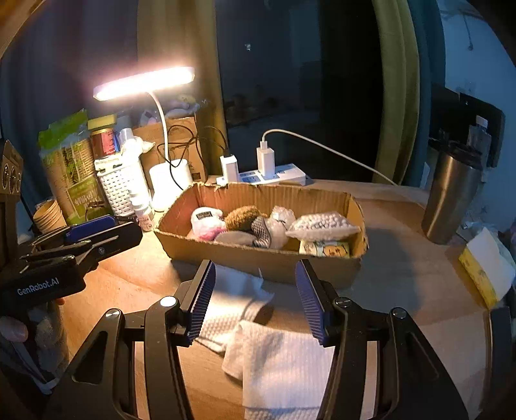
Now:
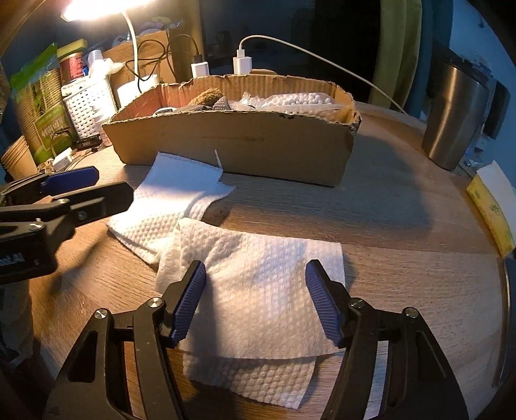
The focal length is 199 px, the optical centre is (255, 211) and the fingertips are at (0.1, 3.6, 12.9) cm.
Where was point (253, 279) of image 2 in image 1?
[292, 362]
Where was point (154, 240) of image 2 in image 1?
[218, 335]
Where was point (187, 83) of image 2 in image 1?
[222, 186]
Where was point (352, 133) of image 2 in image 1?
[360, 262]
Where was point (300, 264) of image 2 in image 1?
[323, 351]
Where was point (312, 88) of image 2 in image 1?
[330, 199]
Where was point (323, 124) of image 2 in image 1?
[340, 259]
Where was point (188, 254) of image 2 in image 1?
[249, 345]
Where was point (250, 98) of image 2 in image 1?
[281, 212]
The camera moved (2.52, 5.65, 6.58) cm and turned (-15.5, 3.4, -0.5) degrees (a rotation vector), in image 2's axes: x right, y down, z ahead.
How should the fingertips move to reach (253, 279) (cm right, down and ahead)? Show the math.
In image 1: (292, 362)
Lens distortion: too large to triangulate
Depth by eye: about 11.6 cm
Right of the camera: about -0.2 cm
Down from the camera: about 4.2 cm
Offset = (right, down, depth) - fingertips = (-0.2, 4.2, 11.6) - (0.1, 3.6, 12.9) = (-0.3, 0.6, -1.3) cm
Between the fingers? yes
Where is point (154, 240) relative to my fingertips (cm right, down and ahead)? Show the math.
In image 1: (218, 335)
Lens distortion: too large to triangulate
Depth by eye: about 13.9 cm
Right of the camera: about -7.8 cm
Down from the camera: about 2.2 cm
Offset = (right, down, depth) - fingertips = (-7.8, 2.2, 13.9) - (0.1, 3.6, 12.9) = (-7.9, -1.4, 1.0) cm
Between the fingers? no
